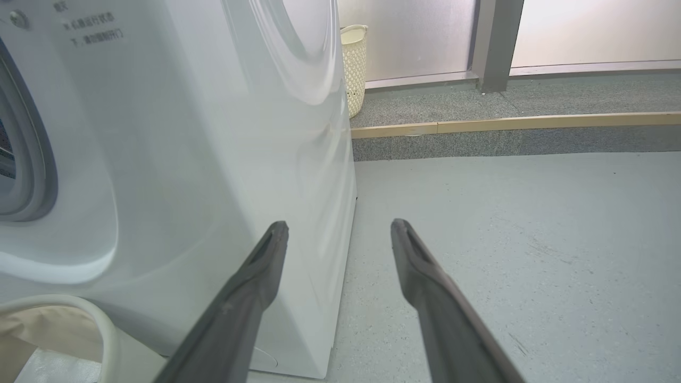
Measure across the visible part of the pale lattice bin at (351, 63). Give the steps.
Real size: about 26.7 cm
Endpoints: (350, 117), (353, 25)
Size in pixels = sqrt((353 - 350)^2 + (117 - 25)^2) = 92 px
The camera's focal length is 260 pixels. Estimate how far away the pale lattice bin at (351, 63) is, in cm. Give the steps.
Depth = focal length * real size / size in pixels = 260 * 26.7 / 92 = 75.5 cm
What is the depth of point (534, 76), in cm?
92.7
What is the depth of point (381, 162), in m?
0.880
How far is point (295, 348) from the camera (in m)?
0.294
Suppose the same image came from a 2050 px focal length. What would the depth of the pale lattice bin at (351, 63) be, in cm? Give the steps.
Depth = focal length * real size / size in pixels = 2050 * 26.7 / 92 = 594.9 cm
